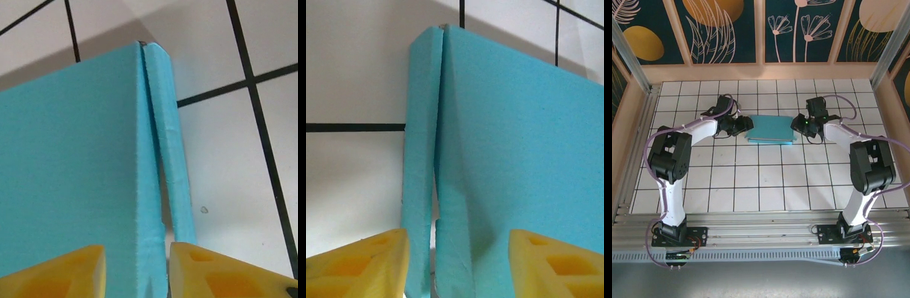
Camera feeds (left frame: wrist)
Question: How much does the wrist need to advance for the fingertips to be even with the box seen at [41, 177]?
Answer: 72 millimetres

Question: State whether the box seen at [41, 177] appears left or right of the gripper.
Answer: left

